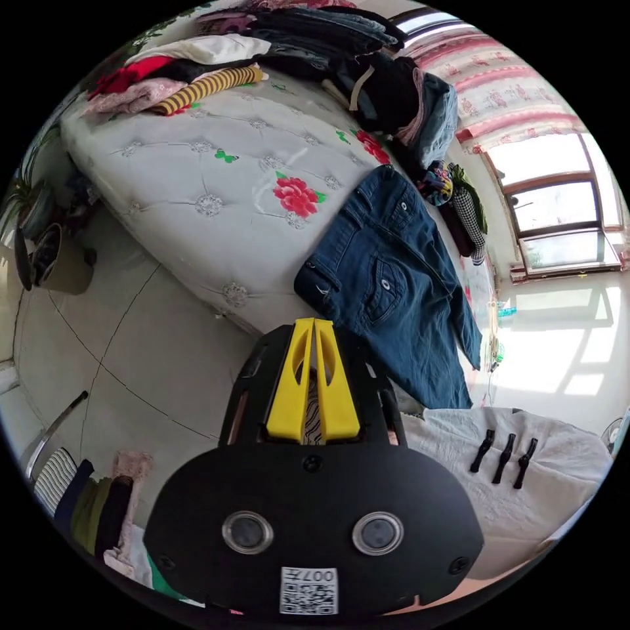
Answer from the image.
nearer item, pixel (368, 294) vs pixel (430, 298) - Pixel (368, 294)
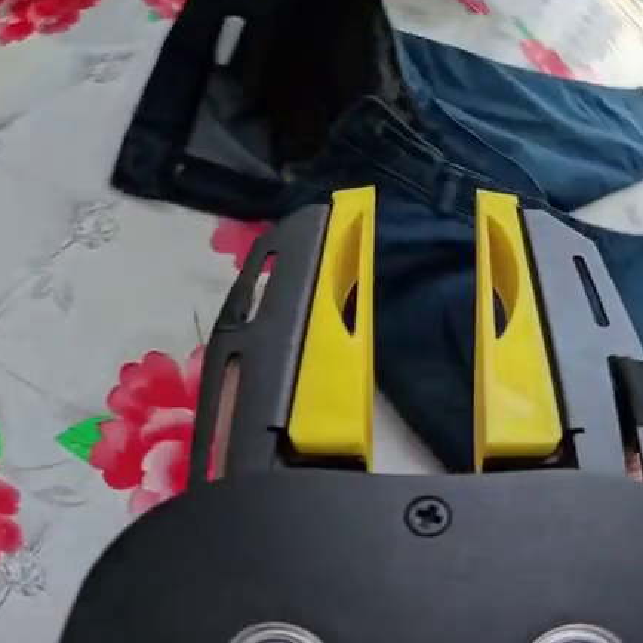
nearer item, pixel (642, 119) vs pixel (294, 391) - Pixel (294, 391)
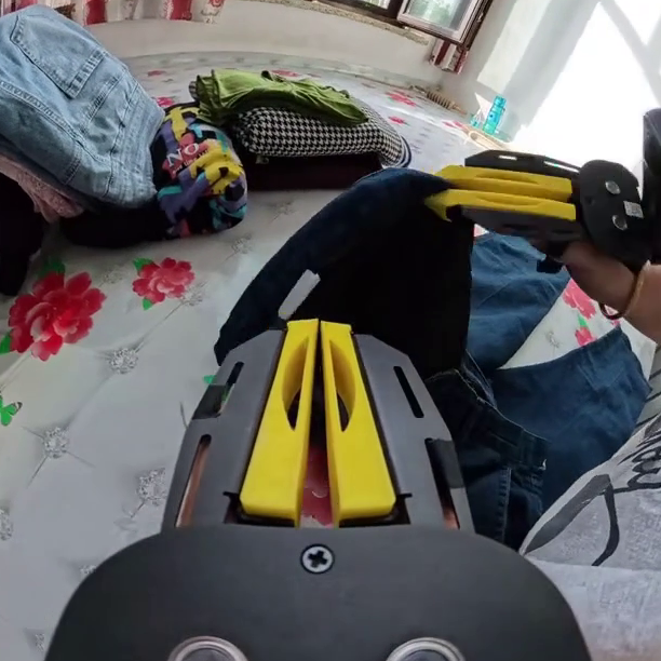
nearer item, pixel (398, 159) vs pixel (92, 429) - Pixel (92, 429)
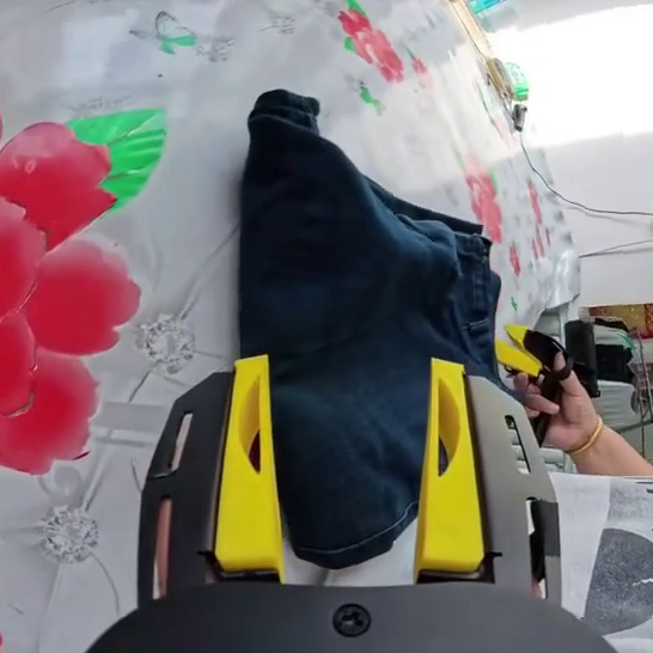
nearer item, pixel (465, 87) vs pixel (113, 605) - Pixel (113, 605)
